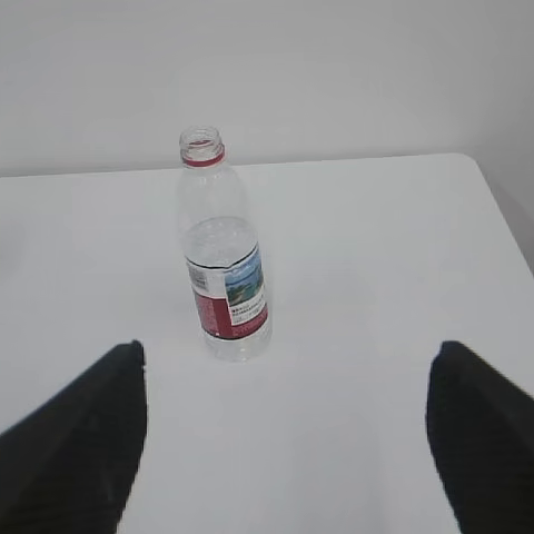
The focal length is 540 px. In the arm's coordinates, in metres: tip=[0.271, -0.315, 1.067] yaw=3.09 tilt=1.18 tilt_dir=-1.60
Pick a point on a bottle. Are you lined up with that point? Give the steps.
Bottle: pixel (221, 247)
Spot straight below the gripper: below the image
Offset right in the image ≈ -0.049 m
Offset up in the image ≈ 0.216 m
Image right, in the arm's axes = (cos(yaw), sin(yaw)) = (cos(3.09), sin(3.09)) = (-0.999, 0.052)
Image up, in the arm's axes = (-sin(yaw), cos(yaw)) = (-0.052, -0.999)
Move = offset right × image right + offset up × image up = -0.049 × (-0.999, 0.052) + 0.216 × (-0.052, -0.999) = (0.038, -0.218) m
Target = tip + move = (0.271, -0.315) + (0.038, -0.218) = (0.309, -0.533) m
Length of the move = √(0.038² + (-0.218)²) = 0.221 m
Lined up (within 0.02 m)? 0.221 ≥ 0.02, so no
